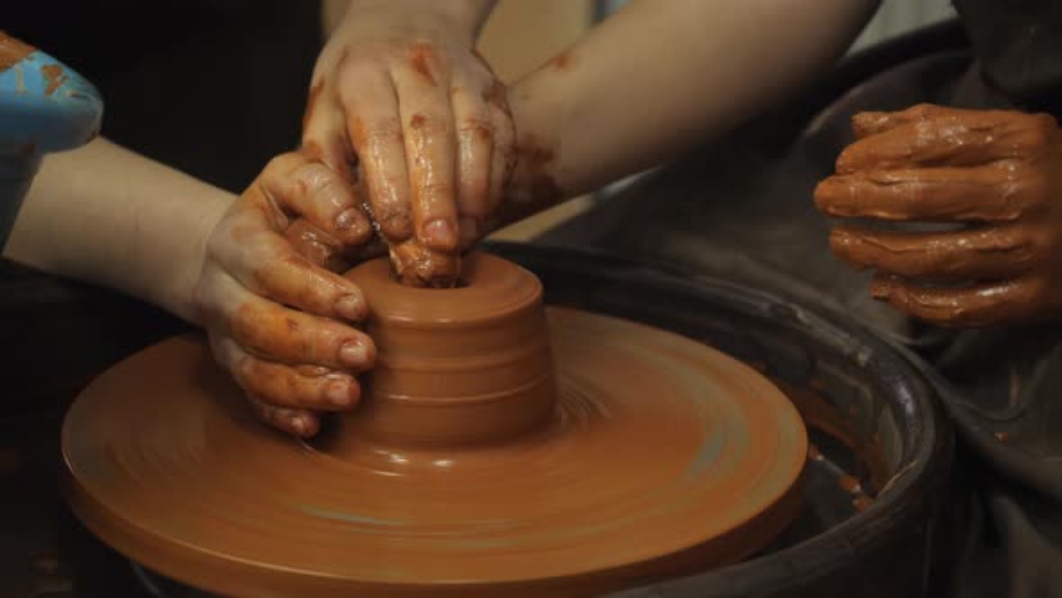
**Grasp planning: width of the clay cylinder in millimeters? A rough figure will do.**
It's about 110 mm across.

